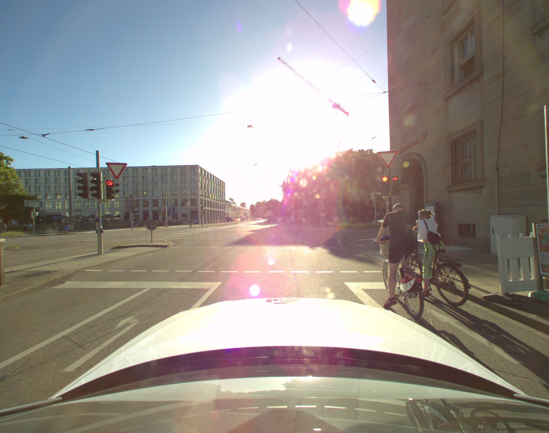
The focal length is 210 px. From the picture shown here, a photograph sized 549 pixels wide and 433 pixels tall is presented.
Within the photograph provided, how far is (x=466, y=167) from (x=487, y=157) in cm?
124

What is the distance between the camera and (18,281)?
530cm

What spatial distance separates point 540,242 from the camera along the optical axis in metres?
3.49

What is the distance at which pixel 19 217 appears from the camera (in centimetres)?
4051

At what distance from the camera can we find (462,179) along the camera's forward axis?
340 inches

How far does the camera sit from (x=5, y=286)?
4.92 metres

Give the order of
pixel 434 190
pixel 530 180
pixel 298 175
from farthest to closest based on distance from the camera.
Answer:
pixel 298 175
pixel 434 190
pixel 530 180

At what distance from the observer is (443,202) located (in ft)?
31.6

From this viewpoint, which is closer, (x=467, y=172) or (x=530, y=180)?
(x=530, y=180)

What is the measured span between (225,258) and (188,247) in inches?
173

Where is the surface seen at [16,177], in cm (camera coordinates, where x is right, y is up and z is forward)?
(-4521, 675, 3853)

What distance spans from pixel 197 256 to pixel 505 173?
11.4 metres

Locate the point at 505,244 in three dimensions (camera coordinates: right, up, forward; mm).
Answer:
(4010, -477, 3578)

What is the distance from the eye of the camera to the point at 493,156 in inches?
285

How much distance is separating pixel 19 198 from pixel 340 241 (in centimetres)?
5484

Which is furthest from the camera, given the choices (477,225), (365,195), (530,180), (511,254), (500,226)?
(365,195)

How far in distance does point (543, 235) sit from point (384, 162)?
5628 millimetres

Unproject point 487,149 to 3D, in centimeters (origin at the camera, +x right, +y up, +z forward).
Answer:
(767, 238, 747)

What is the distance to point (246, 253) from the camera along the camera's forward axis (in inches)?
386

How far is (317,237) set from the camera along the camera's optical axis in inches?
655

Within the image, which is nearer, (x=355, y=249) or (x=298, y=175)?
(x=355, y=249)

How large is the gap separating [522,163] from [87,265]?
46.9 ft

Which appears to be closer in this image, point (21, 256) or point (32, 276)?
point (32, 276)
